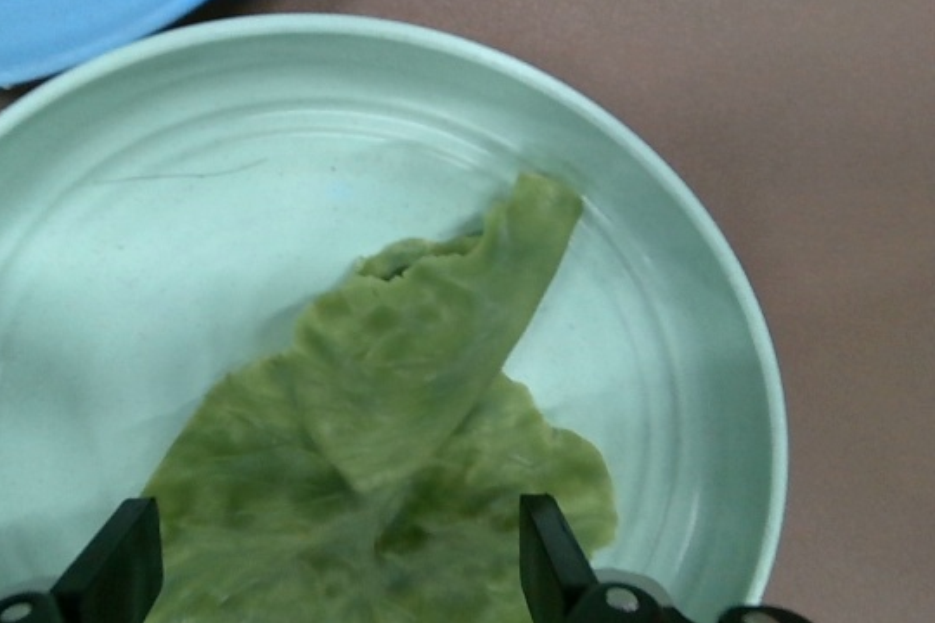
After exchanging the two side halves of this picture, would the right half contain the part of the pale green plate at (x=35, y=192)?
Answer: yes
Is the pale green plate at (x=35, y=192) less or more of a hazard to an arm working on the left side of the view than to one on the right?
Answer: more
